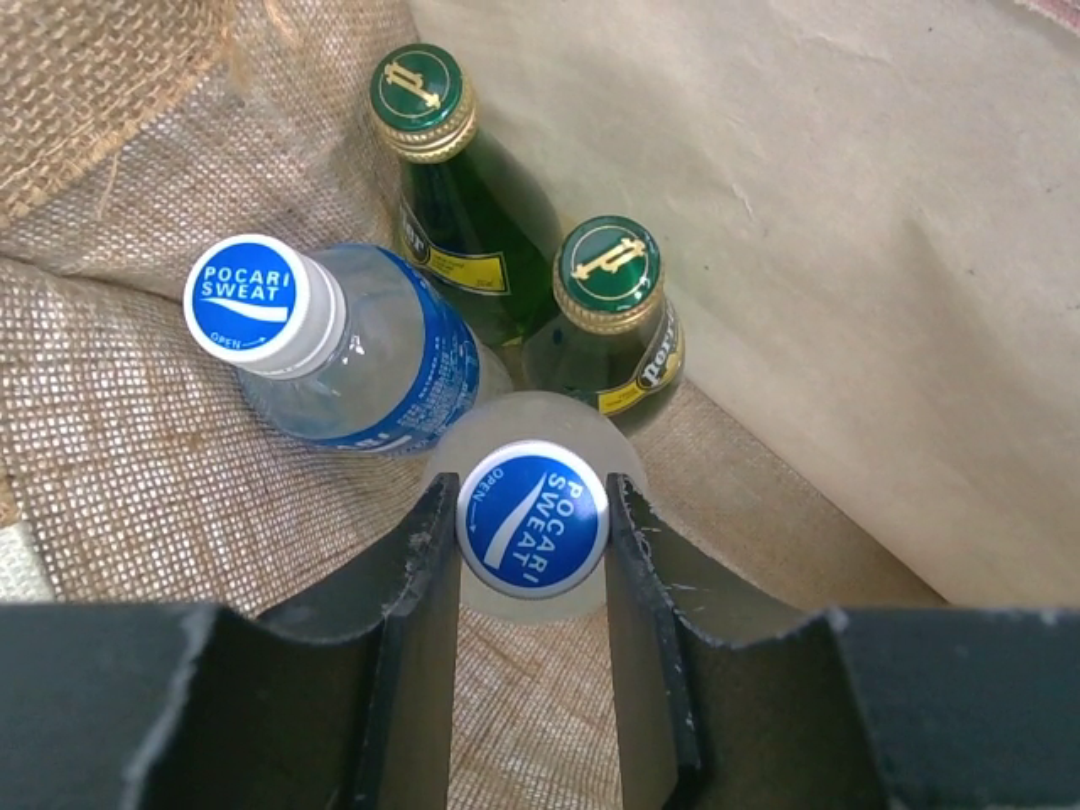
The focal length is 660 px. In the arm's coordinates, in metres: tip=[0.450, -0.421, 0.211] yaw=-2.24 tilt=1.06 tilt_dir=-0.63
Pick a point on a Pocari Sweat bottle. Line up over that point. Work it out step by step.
Pocari Sweat bottle: pixel (534, 517)
Where the gripper would land: (537, 488)
Offset right in the image ≈ 0.001 m
Offset up in the image ≈ -0.007 m
Image right, in the arm's axes = (cos(yaw), sin(yaw)) = (cos(-2.24), sin(-2.24)) = (-0.620, -0.784)
Image up, in the arm's axes = (-sin(yaw), cos(yaw)) = (0.784, -0.620)
Move = offset right × image right + offset up × image up = 0.001 × (-0.620, -0.784) + (-0.007) × (0.784, -0.620) = (-0.006, 0.004) m
Goal = tip + move = (0.450, -0.421) + (-0.006, 0.004) = (0.444, -0.417) m
Length of the move = √((-0.006)² + 0.004²) = 0.007 m
Lined up already (within 0.02 m)? 0.007 < 0.02, so yes
